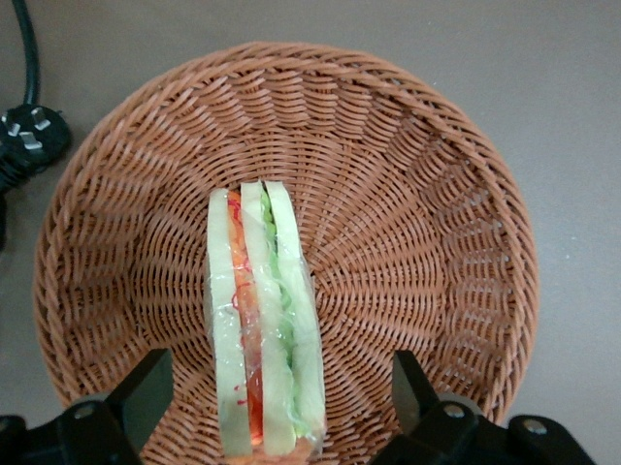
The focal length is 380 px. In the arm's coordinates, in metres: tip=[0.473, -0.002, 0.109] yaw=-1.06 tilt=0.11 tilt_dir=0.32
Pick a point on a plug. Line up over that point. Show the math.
Plug: at (30, 146)
Spot straight below the gripper: (285, 357)
Offset right in the image ≈ -0.161 m
Offset up in the image ≈ 0.106 m
Image right, in the arm's axes = (cos(yaw), sin(yaw)) = (cos(-1.06), sin(-1.06)) = (0.489, -0.872)
Image up, in the arm's axes = (-sin(yaw), cos(yaw)) = (0.872, 0.489)
Move = offset right · image right + offset up · image up = -0.161 · (0.489, -0.872) + 0.106 · (0.872, 0.489) = (0.014, 0.192) m
Goal = tip + move = (0.473, -0.002) + (0.014, 0.192) = (0.487, 0.190) m
Length of the move = √(0.014² + 0.192²) = 0.193 m
Lined up before the move (within 0.02 m)? 0.193 ≥ 0.02, so no
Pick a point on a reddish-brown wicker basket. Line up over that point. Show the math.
Reddish-brown wicker basket: at (418, 195)
Spot straight below the gripper: (285, 357)
Offset right in the image ≈ 0.087 m
Offset up in the image ≈ 0.075 m
Image right, in the arm's axes = (cos(yaw), sin(yaw)) = (cos(-1.06), sin(-1.06)) = (0.489, -0.872)
Image up, in the arm's axes = (-sin(yaw), cos(yaw)) = (0.872, 0.489)
Move = offset right · image right + offset up · image up = 0.087 · (0.489, -0.872) + 0.075 · (0.872, 0.489) = (0.108, -0.039) m
Goal = tip + move = (0.473, -0.002) + (0.108, -0.039) = (0.581, -0.041) m
Length of the move = √(0.108² + (-0.039)²) = 0.115 m
Lined up before the move (within 0.02 m)? 0.115 ≥ 0.02, so no
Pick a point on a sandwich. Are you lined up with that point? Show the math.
Sandwich: at (263, 320)
Spot straight below the gripper: (285, 357)
Offset right in the image ≈ -0.011 m
Offset up in the image ≈ 0.014 m
Image right, in the arm's axes = (cos(yaw), sin(yaw)) = (cos(-1.06), sin(-1.06)) = (0.489, -0.872)
Image up, in the arm's axes = (-sin(yaw), cos(yaw)) = (0.872, 0.489)
Move = offset right · image right + offset up · image up = -0.011 · (0.489, -0.872) + 0.014 · (0.872, 0.489) = (0.007, 0.016) m
Goal = tip + move = (0.473, -0.002) + (0.007, 0.016) = (0.480, 0.014) m
Length of the move = √(0.007² + 0.016²) = 0.017 m
Lined up (within 0.02 m)? 0.017 < 0.02, so yes
